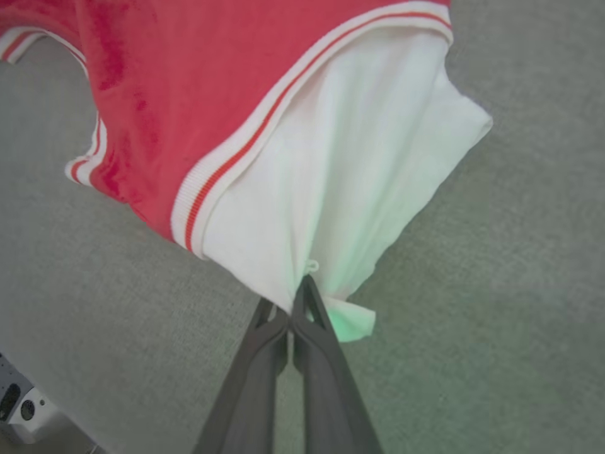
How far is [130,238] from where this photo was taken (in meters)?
0.16

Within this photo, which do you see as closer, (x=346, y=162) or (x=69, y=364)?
(x=346, y=162)

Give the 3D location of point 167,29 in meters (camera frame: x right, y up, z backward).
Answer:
(-0.070, 0.102, -0.155)

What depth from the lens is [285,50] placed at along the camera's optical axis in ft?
0.46

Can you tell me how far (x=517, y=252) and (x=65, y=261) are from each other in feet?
0.75

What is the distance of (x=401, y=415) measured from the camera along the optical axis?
0.14m

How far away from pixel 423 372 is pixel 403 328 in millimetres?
20

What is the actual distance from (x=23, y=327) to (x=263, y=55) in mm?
208

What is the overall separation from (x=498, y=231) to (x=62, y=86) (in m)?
0.25

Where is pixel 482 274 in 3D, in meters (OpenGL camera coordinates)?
(0.077, -0.020, -0.137)

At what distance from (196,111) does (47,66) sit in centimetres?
12.3

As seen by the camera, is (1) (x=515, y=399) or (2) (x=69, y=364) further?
(2) (x=69, y=364)

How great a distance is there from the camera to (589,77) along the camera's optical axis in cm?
14.2

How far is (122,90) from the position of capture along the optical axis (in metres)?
0.16

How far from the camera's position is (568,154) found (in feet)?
0.45

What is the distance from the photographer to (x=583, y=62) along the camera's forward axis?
14.3 cm

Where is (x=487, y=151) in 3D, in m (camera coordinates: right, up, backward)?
(0.082, 0.033, -0.141)

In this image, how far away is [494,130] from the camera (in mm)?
141

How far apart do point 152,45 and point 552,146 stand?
198mm

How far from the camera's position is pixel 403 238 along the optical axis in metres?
0.14
